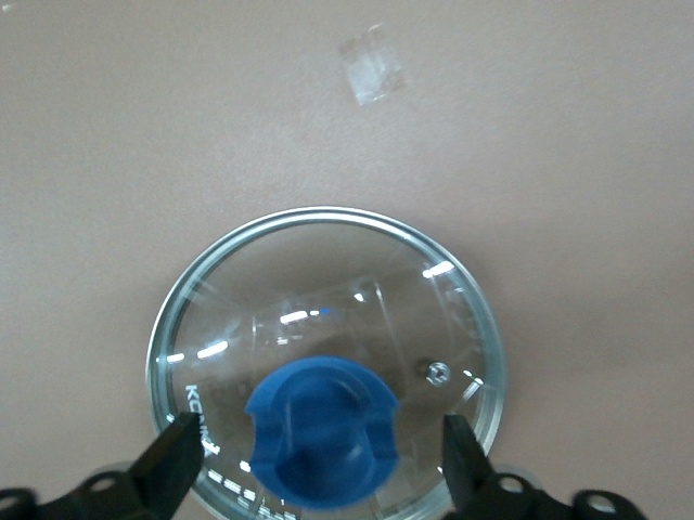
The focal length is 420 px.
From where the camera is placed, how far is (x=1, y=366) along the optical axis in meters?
0.200

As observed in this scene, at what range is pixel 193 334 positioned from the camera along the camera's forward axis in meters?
0.198

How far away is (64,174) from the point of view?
7.50 inches

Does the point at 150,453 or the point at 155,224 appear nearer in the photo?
the point at 150,453

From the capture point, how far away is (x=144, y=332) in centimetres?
20.0

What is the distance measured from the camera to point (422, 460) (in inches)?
8.19

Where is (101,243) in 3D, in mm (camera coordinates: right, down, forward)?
(-116, -10, 194)

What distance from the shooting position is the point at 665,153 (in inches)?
7.68

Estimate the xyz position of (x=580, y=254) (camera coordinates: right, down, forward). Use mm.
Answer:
(110, -5, 200)

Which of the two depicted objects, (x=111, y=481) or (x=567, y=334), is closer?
(x=111, y=481)

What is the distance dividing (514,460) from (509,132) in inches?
6.38

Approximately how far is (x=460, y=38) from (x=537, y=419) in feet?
0.611

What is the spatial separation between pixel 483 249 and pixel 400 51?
0.321ft

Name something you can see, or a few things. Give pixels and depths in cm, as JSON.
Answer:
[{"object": "blue knob", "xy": [323, 432], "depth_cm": 16.1}]

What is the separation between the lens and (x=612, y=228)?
0.199m

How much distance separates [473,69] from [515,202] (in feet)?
0.207

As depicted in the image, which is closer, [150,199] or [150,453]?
[150,453]

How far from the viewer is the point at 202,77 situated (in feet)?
0.612
